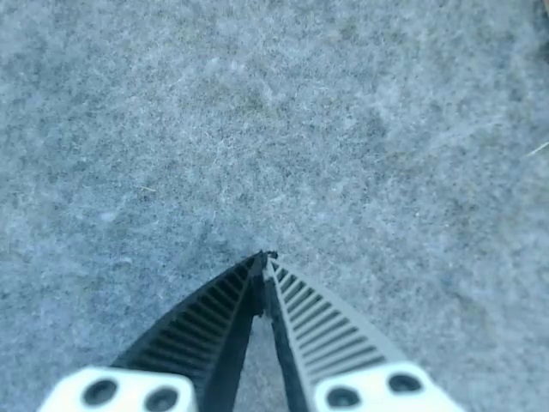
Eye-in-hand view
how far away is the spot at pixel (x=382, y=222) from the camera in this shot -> 13.2 cm.
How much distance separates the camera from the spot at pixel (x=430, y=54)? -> 13.7 cm.
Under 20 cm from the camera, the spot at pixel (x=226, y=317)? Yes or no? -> Yes.
